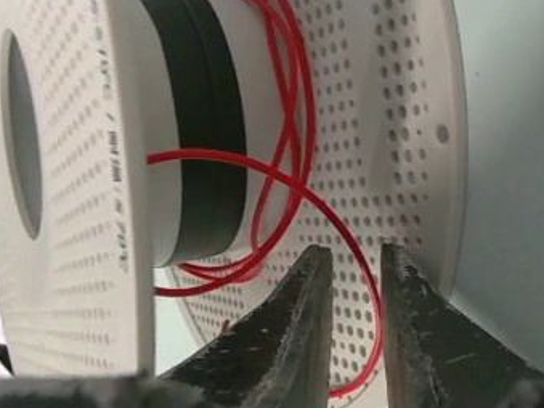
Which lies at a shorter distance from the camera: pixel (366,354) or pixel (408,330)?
Pixel (408,330).
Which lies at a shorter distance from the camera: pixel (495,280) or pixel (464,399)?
Pixel (464,399).
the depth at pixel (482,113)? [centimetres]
12.6 cm.
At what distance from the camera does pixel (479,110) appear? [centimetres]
12.6 cm.
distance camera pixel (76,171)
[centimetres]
13.3 cm.
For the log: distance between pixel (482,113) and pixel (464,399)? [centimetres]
7.1 cm.
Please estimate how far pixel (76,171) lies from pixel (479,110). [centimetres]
7.6 cm.
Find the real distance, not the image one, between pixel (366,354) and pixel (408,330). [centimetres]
7.9 cm.
